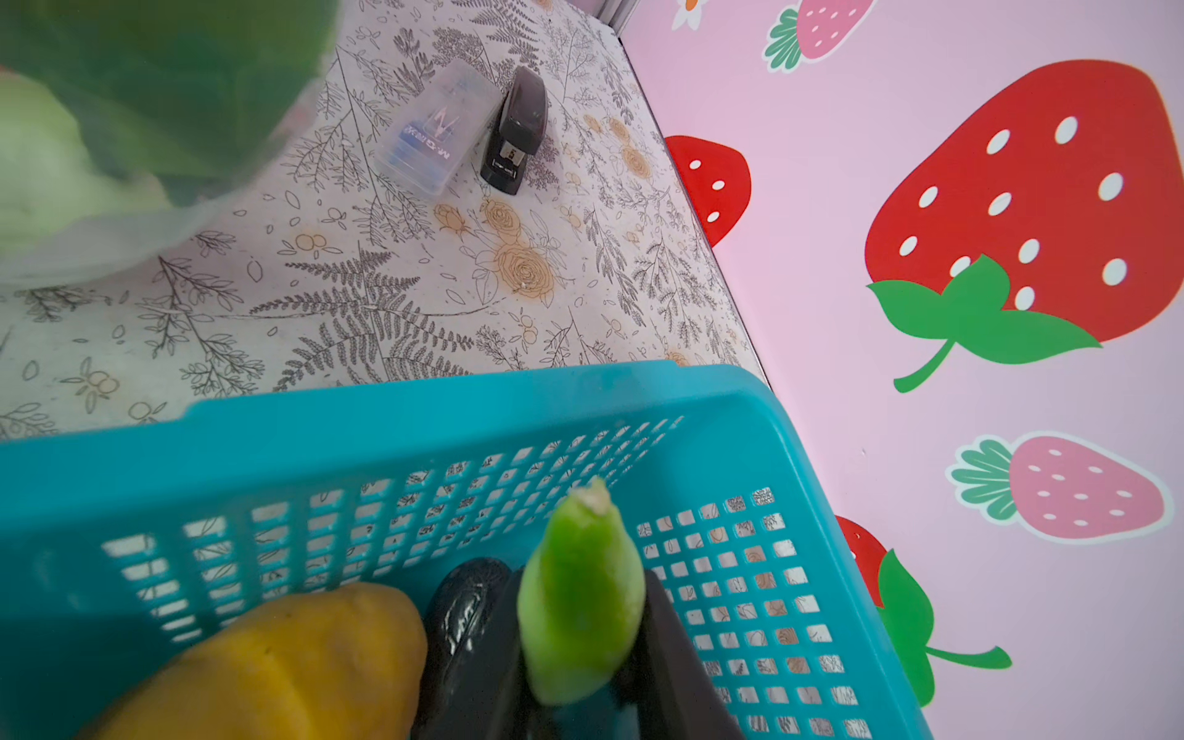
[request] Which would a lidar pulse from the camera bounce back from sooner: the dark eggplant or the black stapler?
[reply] the dark eggplant
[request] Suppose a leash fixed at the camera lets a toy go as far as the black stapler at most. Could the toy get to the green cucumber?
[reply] yes
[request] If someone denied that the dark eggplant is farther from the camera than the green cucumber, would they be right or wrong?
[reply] wrong
